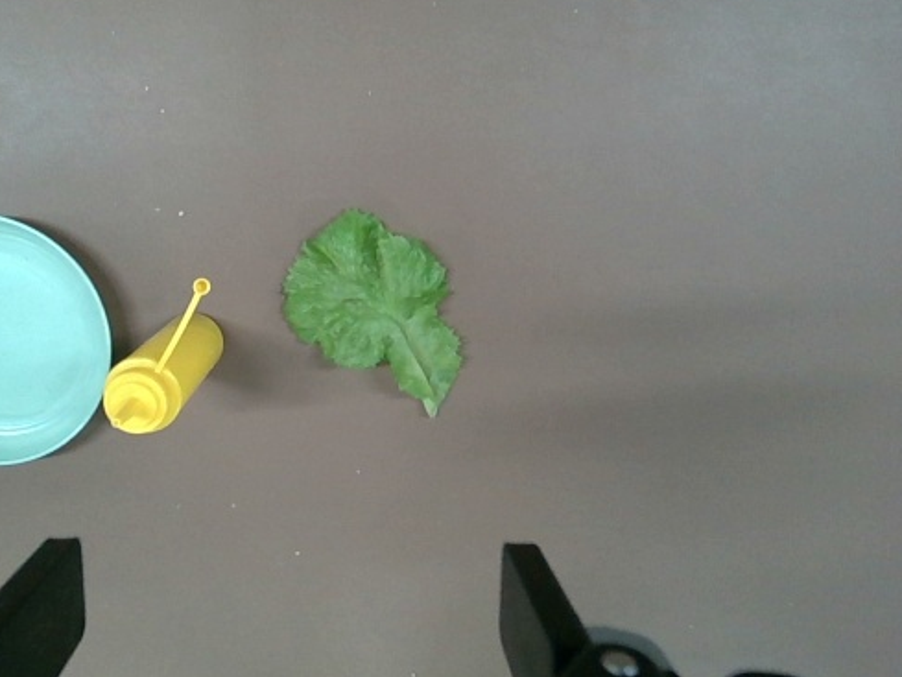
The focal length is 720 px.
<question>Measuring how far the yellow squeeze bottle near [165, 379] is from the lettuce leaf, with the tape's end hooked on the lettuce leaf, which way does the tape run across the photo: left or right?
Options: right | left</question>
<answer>left</answer>
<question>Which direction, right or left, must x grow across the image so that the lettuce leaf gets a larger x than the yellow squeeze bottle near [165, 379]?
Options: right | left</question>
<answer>right</answer>
